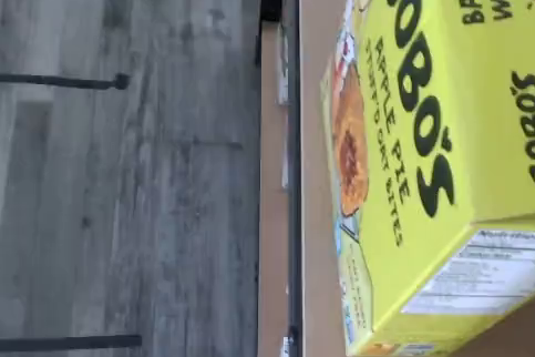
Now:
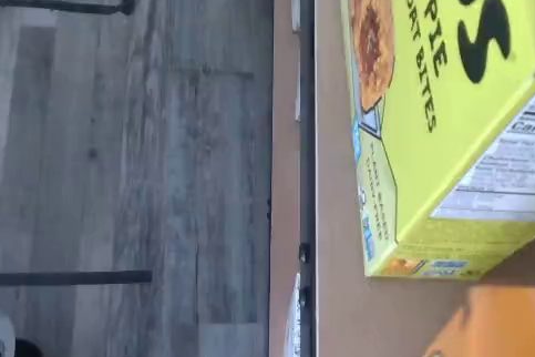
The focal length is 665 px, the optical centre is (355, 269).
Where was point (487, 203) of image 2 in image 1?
[447, 303]
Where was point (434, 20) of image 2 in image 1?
[399, 160]
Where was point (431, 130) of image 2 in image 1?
[398, 244]
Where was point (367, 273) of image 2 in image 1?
[348, 354]
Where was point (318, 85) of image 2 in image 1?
[304, 187]
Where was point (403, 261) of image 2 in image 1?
[380, 344]
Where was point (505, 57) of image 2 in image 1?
[451, 203]
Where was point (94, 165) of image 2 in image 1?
[87, 233]
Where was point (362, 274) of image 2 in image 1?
[344, 354]
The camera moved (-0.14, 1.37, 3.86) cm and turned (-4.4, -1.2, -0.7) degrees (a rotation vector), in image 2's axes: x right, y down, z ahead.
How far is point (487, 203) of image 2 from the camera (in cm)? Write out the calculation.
Match in image 1: (447, 303)
Lens distortion: small
Without the rotation = (447, 303) rotated by (4.4, 1.2, 0.7) degrees = (461, 253)
Parallax in y = 253 - 203 = 50 px
Pixels from centre = 253 - 269 = -16 px
Depth = (focal length * move down - pixels from centre * move ahead) / parallax = (665 * 1.37 - (-16) * 3.86) / 50 = (911.05 - (-61.76)) / 50 = 972.81 / 50 = 19.5 cm
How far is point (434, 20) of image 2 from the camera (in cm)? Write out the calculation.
Match in image 1: (399, 160)
Lens distortion: small
Without the rotation = (399, 160) rotated by (4.4, 1.2, 0.7) degrees = (415, 107)
Parallax in y = 107 - 20 = 87 px
Pixels from centre = 107 - 269 = -162 px
Depth = (focal length * move down - pixels from centre * move ahead) / parallax = (665 * 1.37 - (-162) * 3.86) / 87 = (911.05 - (-625.32)) / 87 = 1536.37 / 87 = 17.7 cm
